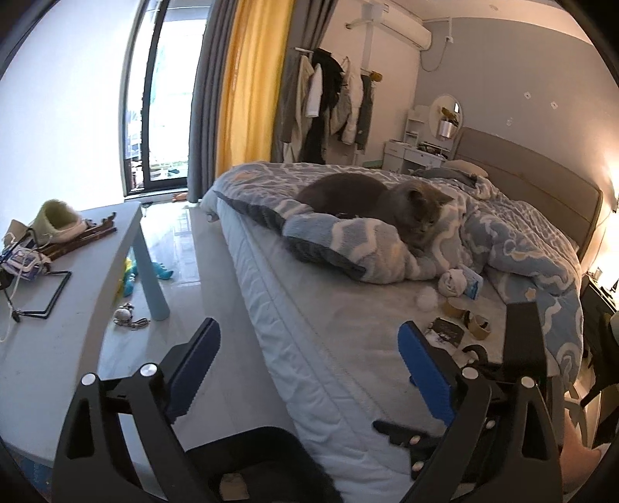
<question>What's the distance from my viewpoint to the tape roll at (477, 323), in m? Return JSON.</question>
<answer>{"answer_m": 0.336}</answer>
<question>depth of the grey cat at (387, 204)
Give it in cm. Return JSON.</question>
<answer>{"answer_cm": 46.2}</answer>
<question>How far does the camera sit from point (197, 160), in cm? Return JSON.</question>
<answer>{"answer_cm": 160.8}</answer>
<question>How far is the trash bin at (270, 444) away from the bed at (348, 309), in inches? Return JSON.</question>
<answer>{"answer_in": 10.3}</answer>
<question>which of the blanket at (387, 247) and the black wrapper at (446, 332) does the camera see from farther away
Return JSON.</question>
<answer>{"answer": "blanket"}</answer>
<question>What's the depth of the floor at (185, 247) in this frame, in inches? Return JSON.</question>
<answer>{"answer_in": 48.3}</answer>
